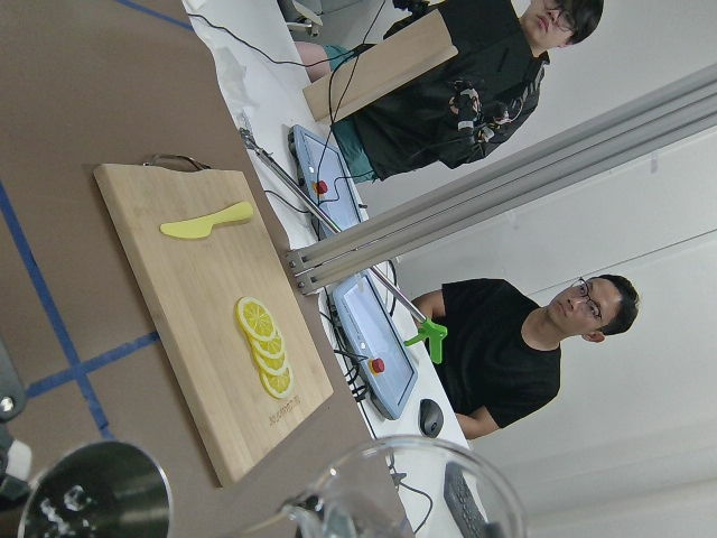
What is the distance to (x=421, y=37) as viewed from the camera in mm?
1246

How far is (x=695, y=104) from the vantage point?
1.831 ft

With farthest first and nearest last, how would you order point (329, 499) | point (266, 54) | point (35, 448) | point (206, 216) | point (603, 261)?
point (603, 261) → point (266, 54) → point (206, 216) → point (35, 448) → point (329, 499)

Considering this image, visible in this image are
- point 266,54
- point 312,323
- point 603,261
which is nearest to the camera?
point 312,323

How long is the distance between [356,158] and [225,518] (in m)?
1.31

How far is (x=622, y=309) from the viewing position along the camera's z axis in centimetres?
156.5

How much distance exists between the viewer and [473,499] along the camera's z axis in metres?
0.21

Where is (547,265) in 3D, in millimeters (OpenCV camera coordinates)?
(902, -10, 2494)

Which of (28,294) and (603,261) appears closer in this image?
(28,294)

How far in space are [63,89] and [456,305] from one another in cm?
144.8

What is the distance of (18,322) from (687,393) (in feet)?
8.95

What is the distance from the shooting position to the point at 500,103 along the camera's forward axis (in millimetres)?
1231

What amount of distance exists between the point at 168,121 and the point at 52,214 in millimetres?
236

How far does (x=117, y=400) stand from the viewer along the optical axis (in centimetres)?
43.4

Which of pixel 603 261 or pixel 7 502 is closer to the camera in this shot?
pixel 7 502

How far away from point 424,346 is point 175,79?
1.00 meters

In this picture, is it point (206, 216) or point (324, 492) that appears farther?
point (206, 216)

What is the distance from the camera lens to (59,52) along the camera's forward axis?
52.2 centimetres

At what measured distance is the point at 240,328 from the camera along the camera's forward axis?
0.58 m

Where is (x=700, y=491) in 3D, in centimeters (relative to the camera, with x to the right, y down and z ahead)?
(140.4, 92.4, 212.0)

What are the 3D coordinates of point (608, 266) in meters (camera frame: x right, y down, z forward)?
(1.153, -0.005, 2.400)

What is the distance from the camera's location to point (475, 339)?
1734 millimetres

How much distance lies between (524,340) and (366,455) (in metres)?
1.60
